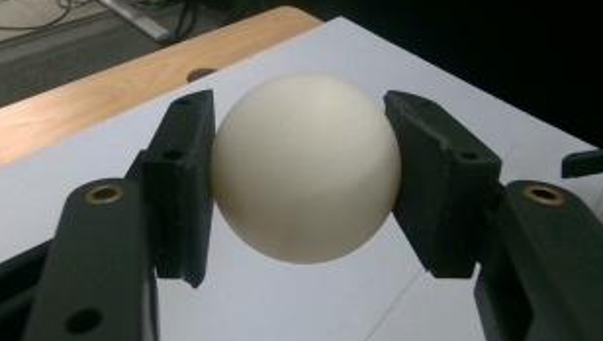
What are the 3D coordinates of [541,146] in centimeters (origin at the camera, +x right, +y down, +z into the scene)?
(27.3, -2.8, 50.2)

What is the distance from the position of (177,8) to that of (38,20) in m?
0.61

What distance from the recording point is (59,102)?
435mm

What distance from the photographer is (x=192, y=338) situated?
0.27 metres

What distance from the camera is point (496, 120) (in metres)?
0.52

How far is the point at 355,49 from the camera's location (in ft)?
1.90

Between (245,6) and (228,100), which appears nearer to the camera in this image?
(228,100)

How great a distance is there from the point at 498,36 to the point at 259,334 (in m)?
0.97

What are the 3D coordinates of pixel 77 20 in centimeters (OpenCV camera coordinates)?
(-97.7, -65.3, 176.7)

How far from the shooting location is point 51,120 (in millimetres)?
415

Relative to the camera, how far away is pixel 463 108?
0.53 metres

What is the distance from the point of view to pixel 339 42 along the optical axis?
0.59 metres

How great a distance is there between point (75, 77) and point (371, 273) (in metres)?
1.51

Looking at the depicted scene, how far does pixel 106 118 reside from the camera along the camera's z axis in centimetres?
43.1

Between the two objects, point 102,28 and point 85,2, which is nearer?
point 102,28

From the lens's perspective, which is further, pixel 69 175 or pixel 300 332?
pixel 69 175

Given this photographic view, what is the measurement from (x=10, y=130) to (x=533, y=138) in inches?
22.27

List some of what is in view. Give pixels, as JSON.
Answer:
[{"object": "cream-white ball", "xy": [306, 167]}]
